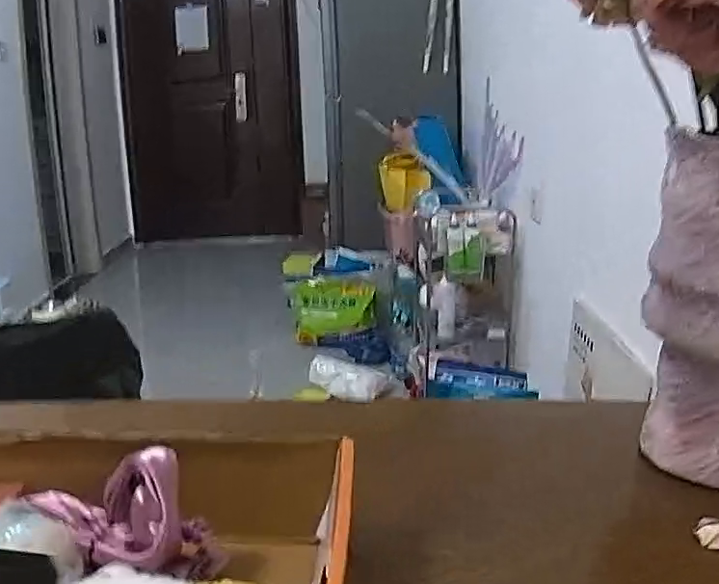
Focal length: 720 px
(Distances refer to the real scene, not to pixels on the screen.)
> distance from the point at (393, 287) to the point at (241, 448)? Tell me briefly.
2.19 meters
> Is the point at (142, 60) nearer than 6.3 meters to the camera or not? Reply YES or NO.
YES
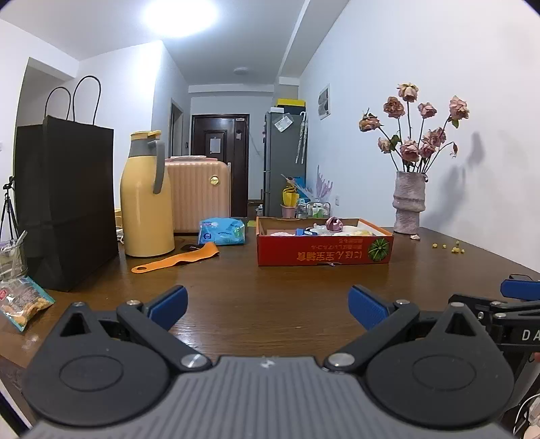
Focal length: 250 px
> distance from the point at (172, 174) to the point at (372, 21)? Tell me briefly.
1.67 meters
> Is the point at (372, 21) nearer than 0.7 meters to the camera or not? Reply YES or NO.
NO
